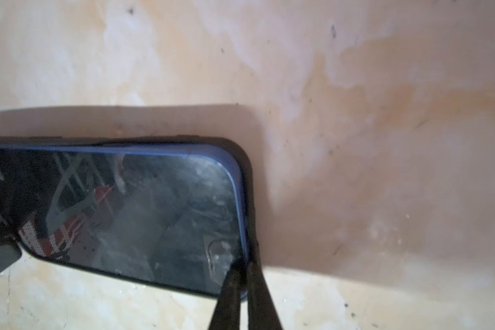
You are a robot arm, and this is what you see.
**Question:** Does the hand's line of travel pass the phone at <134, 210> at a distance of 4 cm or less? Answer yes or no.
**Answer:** no

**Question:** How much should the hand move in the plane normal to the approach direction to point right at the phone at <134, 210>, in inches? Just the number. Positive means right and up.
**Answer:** (-1.8, 1.0)

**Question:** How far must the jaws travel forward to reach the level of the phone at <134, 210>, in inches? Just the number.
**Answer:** 0.6

